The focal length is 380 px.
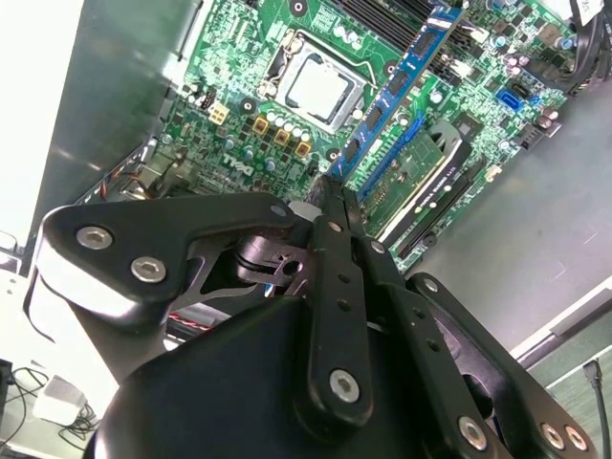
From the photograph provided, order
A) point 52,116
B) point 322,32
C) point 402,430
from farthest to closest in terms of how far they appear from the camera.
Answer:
point 322,32
point 52,116
point 402,430

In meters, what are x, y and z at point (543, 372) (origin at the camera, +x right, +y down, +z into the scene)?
(0.120, 0.073, 0.188)

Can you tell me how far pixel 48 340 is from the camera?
0.07 metres

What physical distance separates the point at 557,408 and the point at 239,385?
0.252 ft

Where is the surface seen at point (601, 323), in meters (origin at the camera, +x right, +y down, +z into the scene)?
(0.135, 0.044, 0.170)

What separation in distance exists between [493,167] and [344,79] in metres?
0.14

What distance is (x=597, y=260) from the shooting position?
182 mm

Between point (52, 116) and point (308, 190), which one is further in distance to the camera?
point (308, 190)

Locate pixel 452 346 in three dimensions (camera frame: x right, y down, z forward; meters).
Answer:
(0.042, 0.034, 0.106)

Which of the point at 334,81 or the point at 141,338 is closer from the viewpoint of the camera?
the point at 141,338

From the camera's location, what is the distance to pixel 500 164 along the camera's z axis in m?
0.29

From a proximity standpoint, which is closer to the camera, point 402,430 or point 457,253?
point 402,430

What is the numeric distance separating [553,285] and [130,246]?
208 mm

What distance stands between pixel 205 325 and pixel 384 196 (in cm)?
14.8

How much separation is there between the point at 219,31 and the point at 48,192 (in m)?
0.15

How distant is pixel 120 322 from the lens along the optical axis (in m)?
0.07

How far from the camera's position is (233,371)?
2.58 inches

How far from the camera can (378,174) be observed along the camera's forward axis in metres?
0.29

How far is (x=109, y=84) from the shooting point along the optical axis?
17.9 cm

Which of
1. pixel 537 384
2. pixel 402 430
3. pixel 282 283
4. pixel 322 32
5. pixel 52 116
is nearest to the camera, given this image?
pixel 402 430

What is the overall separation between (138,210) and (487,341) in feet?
0.32

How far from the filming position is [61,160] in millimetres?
169

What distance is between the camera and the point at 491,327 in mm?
224
